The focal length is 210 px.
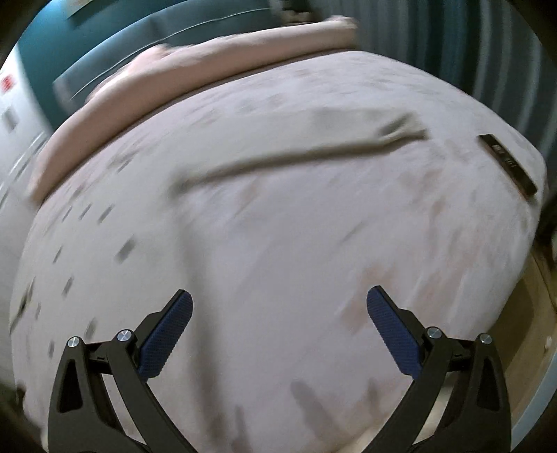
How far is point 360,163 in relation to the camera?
252mm

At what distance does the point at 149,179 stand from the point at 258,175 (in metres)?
0.207

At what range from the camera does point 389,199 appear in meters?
0.213

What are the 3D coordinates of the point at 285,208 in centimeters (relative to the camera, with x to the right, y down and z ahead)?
(0.8, -2.1, 23.1)

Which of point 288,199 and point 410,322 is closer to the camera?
point 410,322

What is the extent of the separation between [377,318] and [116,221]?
14.15 inches

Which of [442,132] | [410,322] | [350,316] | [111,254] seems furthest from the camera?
[442,132]

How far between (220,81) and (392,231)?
744mm

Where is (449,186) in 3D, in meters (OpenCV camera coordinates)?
(0.221, -0.053, 0.208)

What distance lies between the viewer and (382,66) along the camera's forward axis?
1.721 feet

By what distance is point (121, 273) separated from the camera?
0.204 m

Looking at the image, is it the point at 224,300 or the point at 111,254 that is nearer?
the point at 224,300

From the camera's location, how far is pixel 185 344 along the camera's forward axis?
0.164 m

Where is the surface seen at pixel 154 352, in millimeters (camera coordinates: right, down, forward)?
(-49, 49, 64)

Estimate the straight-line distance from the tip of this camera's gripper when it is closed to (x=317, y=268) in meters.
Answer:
0.066

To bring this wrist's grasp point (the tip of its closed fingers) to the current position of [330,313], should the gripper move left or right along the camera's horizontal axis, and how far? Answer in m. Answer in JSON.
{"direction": "right", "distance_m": 0.042}

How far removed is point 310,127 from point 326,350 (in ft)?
1.025

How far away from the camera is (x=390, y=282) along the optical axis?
0.165 meters

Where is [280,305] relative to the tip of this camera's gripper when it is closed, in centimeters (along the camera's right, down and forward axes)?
(0.1, 2.9, 4.3)

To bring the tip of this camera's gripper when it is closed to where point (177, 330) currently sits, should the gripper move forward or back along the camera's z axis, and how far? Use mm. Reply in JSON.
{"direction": "back", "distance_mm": 41}

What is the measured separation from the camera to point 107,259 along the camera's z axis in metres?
0.222

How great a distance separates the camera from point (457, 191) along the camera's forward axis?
20.1 cm

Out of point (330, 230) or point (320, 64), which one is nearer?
point (330, 230)

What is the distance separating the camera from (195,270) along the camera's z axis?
206mm

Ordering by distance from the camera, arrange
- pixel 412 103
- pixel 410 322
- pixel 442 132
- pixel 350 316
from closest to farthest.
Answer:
pixel 410 322, pixel 350 316, pixel 442 132, pixel 412 103

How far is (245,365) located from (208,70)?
81.4cm

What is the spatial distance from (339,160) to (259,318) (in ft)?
0.694
